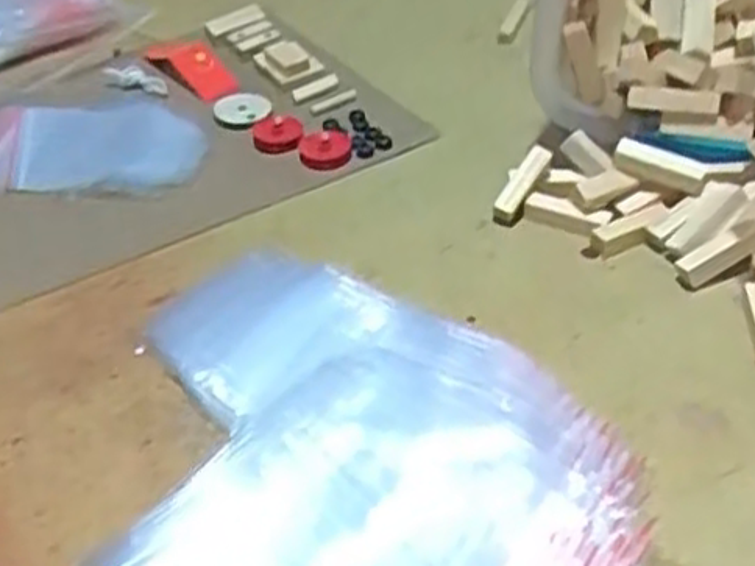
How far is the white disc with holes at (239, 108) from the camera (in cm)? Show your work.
Endpoints: (212, 109), (272, 109)
Real size ≈ 3.7 cm
Apparent size = 272 - 212 = 60 px
Focal length ≈ 990 px
Distance = focal length * real size / apparent size = 990 * 3.7 / 60 = 61.0 cm
